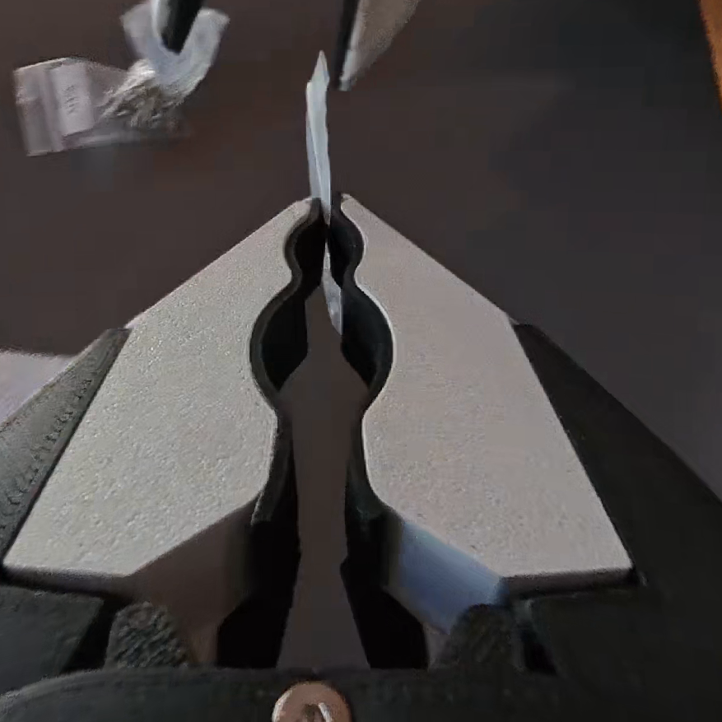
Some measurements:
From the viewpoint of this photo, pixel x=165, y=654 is 6.2 centimetres away.
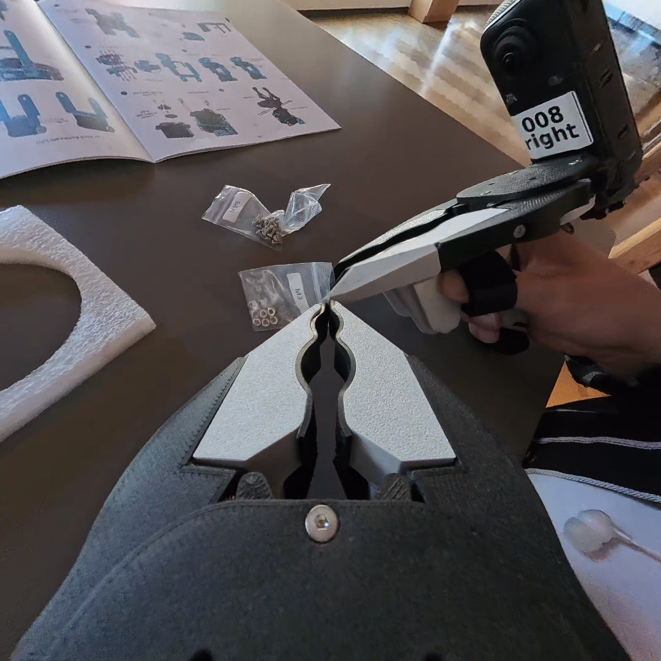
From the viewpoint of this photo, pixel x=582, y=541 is 12.5 centimetres away.
